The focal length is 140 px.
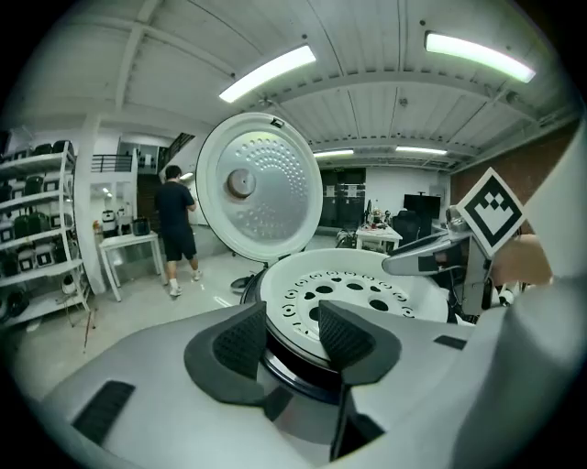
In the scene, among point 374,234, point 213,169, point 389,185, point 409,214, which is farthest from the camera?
point 389,185

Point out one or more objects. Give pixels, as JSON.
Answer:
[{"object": "tray", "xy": [367, 285]}, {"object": "person", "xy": [176, 224]}]

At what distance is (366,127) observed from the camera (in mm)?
2310

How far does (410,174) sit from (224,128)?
5.221 metres

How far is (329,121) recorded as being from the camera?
2.287m

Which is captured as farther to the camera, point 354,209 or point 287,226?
point 354,209

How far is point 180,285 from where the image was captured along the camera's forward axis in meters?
1.619

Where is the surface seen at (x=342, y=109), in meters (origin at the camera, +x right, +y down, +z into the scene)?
(0.845, -2.215, 1.873)

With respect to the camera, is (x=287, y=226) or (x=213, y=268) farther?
(x=213, y=268)

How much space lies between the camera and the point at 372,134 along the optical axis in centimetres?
251.3

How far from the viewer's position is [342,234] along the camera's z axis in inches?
138.89

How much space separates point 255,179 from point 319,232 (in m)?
4.711

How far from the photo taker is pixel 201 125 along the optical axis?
2.036m

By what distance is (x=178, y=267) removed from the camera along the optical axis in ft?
6.994

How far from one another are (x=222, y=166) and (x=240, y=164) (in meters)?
0.030

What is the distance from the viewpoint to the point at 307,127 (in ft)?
8.508

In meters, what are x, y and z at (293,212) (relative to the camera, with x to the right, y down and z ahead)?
(-0.001, -0.045, 0.282)

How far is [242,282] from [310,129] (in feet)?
10.887
